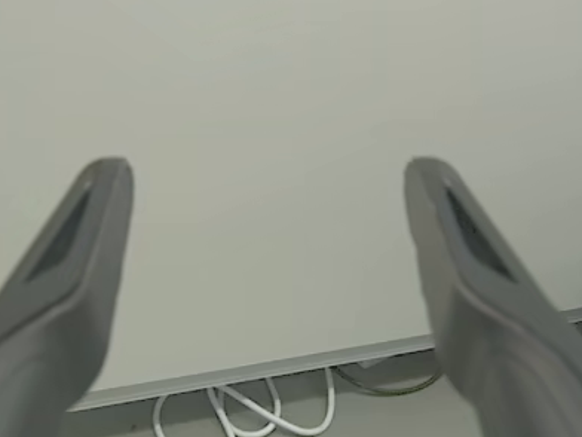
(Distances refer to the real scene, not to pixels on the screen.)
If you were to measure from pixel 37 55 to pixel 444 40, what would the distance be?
349 millimetres

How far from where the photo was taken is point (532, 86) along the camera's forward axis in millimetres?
696

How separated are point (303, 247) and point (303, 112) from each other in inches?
5.58

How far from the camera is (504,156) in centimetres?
72.9

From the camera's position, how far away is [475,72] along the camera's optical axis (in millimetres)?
671

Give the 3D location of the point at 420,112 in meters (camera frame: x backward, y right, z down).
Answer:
(-0.675, 0.121, -0.100)

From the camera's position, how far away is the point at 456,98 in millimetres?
679

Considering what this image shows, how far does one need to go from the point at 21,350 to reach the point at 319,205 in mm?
621

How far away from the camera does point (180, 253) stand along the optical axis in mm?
679

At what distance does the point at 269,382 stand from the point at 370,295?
6.83 inches

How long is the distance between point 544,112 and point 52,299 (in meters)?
0.700

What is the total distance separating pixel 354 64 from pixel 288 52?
0.204 feet

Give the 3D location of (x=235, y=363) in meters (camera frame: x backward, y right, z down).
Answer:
(-0.762, -0.057, 0.145)

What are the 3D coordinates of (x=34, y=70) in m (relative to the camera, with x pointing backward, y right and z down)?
(-0.559, -0.201, -0.116)

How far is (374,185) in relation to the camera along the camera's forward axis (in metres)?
0.701

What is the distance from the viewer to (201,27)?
57.7 cm

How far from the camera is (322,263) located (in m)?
0.730

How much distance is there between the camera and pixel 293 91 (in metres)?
0.629
